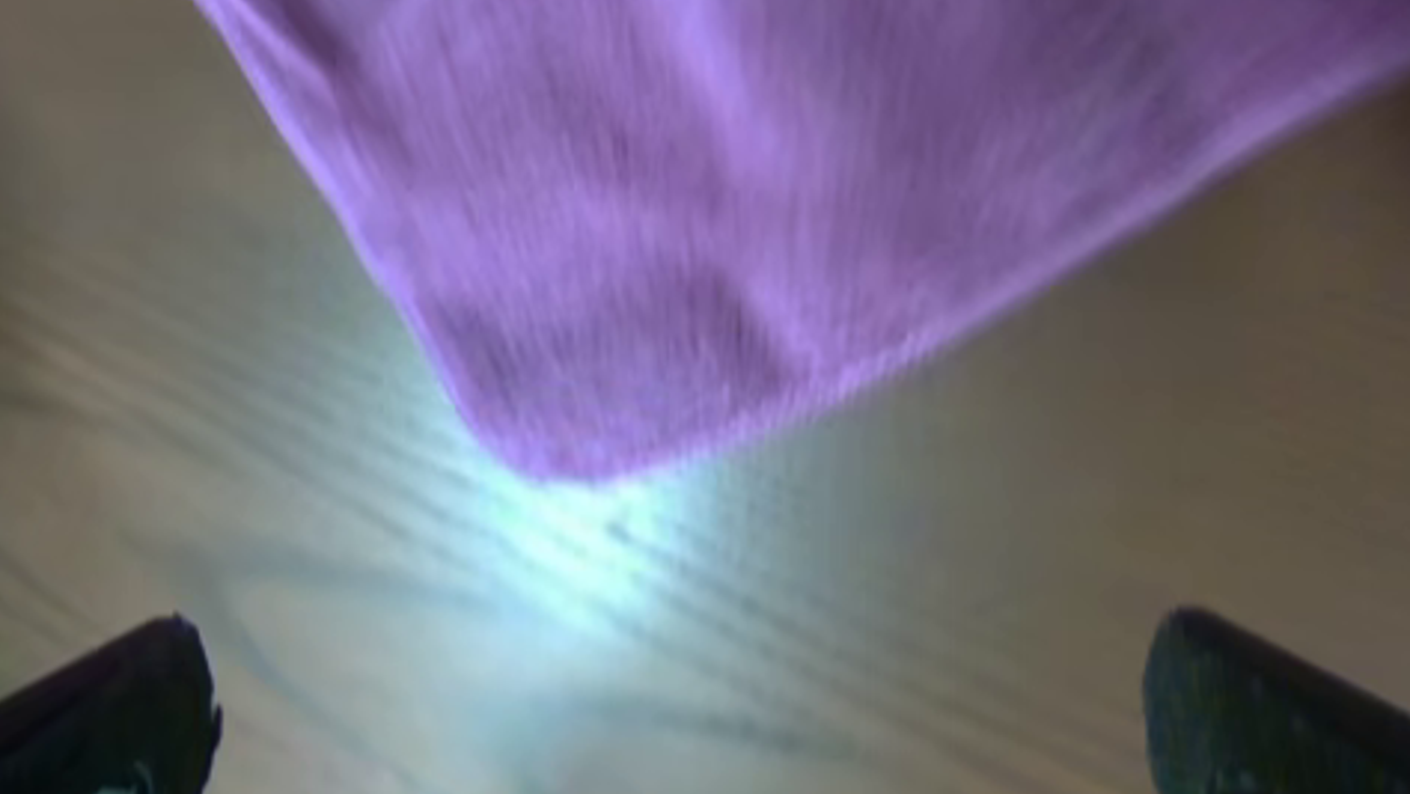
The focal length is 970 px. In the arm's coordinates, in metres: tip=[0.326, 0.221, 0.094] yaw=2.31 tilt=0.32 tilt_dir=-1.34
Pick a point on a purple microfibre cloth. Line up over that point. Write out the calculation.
Purple microfibre cloth: pixel (733, 78)
Where the gripper would land: (808, 381)
Gap right in the image ≈ -0.016 m
Gap up in the image ≈ 0.058 m
Image right, in the arm's axes = (cos(yaw), sin(yaw)) = (cos(2.31), sin(2.31)) = (-0.674, 0.739)
Image up, in the arm's axes = (-sin(yaw), cos(yaw)) = (-0.739, -0.674)
Move = gap right · image right + gap up · image up = -0.016 · (-0.674, 0.739) + 0.058 · (-0.739, -0.674) = (-0.032, -0.051) m
Target = tip + move = (0.326, 0.221) + (-0.032, -0.051) = (0.294, 0.170) m
Distance to move = √((-0.032)² + (-0.051)²) = 0.060 m
Lined up already (within 0.02 m)? 0.060 ≥ 0.02, so no
